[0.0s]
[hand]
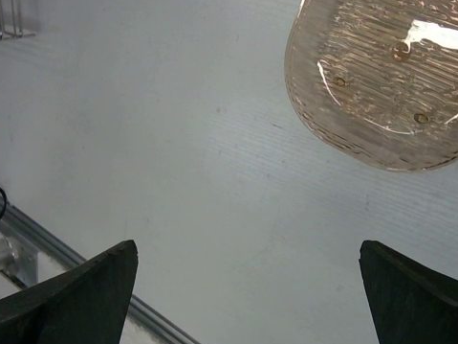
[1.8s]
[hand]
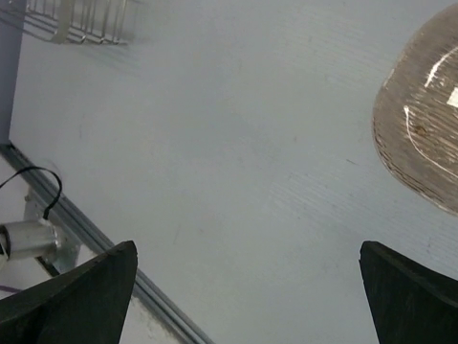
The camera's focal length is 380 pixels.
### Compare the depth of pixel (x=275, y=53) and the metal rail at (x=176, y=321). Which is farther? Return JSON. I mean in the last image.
{"result": "metal rail at (x=176, y=321)"}

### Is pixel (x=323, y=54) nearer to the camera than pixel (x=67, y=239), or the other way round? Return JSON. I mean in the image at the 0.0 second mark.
{"result": "pixel (x=323, y=54)"}

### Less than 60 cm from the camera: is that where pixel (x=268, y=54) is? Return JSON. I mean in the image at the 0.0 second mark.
{"result": true}

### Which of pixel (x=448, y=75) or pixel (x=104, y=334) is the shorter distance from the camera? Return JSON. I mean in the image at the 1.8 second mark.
{"result": "pixel (x=104, y=334)"}

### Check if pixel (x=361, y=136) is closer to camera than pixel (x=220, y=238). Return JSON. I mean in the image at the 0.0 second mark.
{"result": true}

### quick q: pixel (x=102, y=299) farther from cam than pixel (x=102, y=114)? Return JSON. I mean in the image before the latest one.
{"result": false}

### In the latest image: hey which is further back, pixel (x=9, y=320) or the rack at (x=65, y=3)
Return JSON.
{"result": "rack at (x=65, y=3)"}

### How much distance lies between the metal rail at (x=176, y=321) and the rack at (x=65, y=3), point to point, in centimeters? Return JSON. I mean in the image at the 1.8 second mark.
{"result_cm": 40.3}

